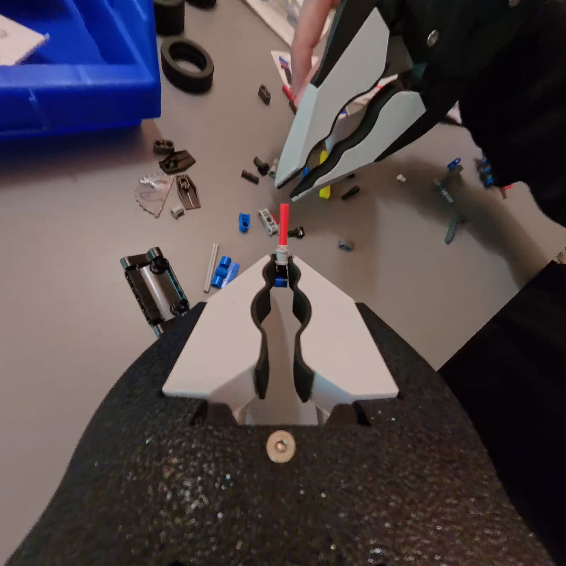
The tyre at 187,65 vs the grey connector at 281,254: is the first one nearer the camera? Answer yes or no. Answer: No
What's the camera's distance to the black sub-assembly at 153,288? No need to be exact. Reply in plain English. Answer: About 0.16 m from the camera.
whether the red axle at 283,223 is farther from the viewer than the point at 525,215
Answer yes or no. Answer: No
I want the depth gap: how far behind the point at 269,355 is the point at 422,298? No need to be exact. Reply in plain English. Answer: About 0.08 m.
Which of the point at 547,460 and the point at 391,562 is at the greater distance from the camera? Reply in plain English. Answer: The point at 547,460.
what is distance between the point at 269,355 and the tyre at 187,65
No need to be exact. Reply in plain English. Answer: The distance is about 0.27 m.
Tell me the distance from the viewpoint to the point at 438,443. No need to be exact. Reply in plain English. Answer: 0.05 m.
How far does the point at 552,470 lie from the point of view of this shot? No need to be exact. Reply in plain English. Answer: Around 0.20 m.
